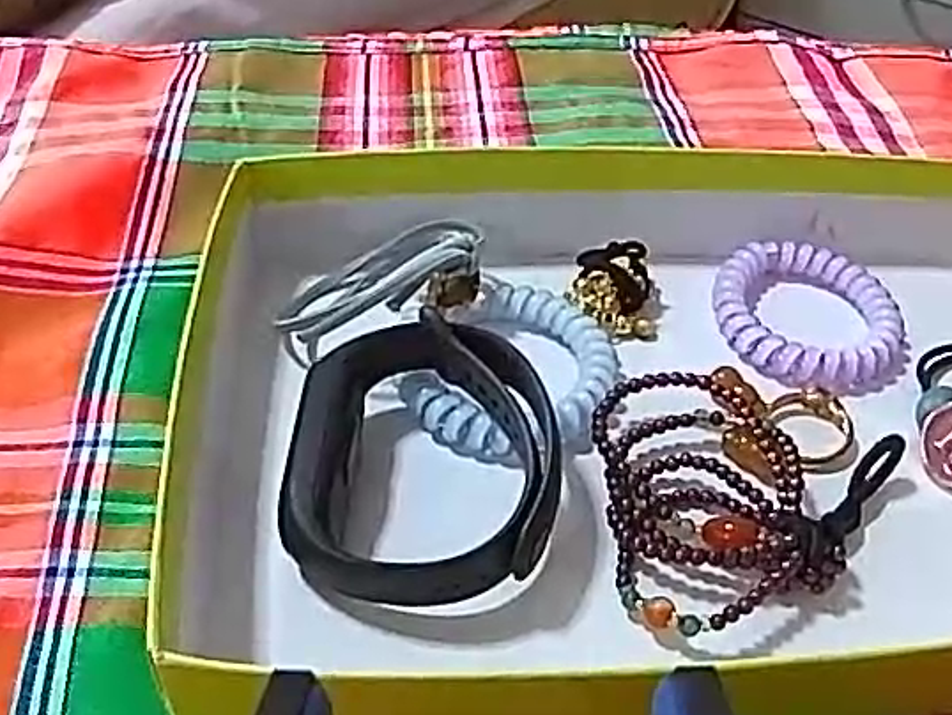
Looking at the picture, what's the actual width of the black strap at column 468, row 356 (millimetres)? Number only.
54
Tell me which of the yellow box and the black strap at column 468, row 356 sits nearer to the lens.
yellow box
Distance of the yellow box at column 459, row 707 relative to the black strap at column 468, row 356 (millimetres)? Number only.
80
